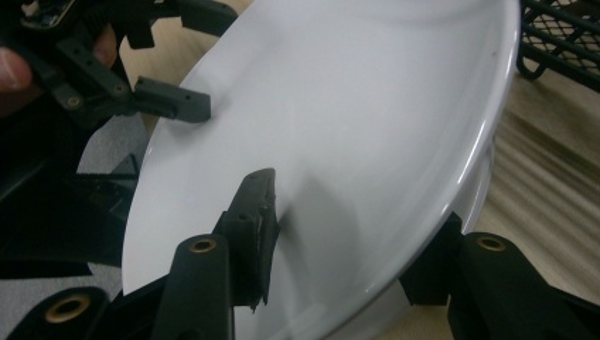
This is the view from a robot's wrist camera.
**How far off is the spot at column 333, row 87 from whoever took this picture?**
13.9 centimeters

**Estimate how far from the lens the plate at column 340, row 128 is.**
12.3 centimeters

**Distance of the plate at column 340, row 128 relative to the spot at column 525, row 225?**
8.1 centimeters

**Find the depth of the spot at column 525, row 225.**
11.8 centimeters

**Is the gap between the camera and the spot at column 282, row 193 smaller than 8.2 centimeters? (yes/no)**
no

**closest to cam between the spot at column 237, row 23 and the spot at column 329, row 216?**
the spot at column 329, row 216

